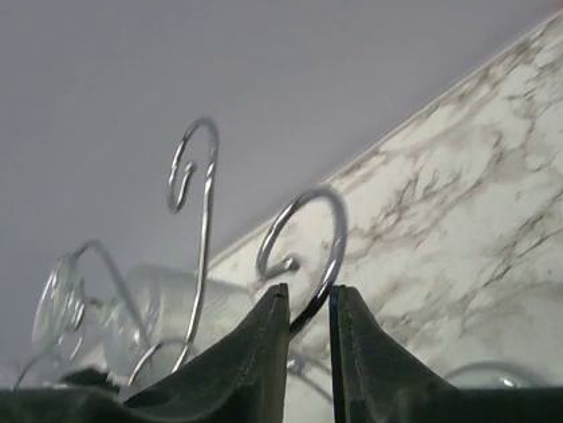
Prompt: closest to cam between pixel column 504, row 177 and pixel column 538, row 373?
Response: pixel column 538, row 373

Prompt: distance camera pixel column 36, row 191
I need it in millimeters. No need to be exact.
Response: about 682 millimeters

Prompt: When you look at this picture and think about how far things are from the camera, which would you say is nearer, pixel column 380, row 47 or pixel column 101, row 222?
Response: pixel column 380, row 47

Prompt: Range to pixel column 365, row 122? I need it in millimeters. No need to be exact.
Response: about 646 millimeters

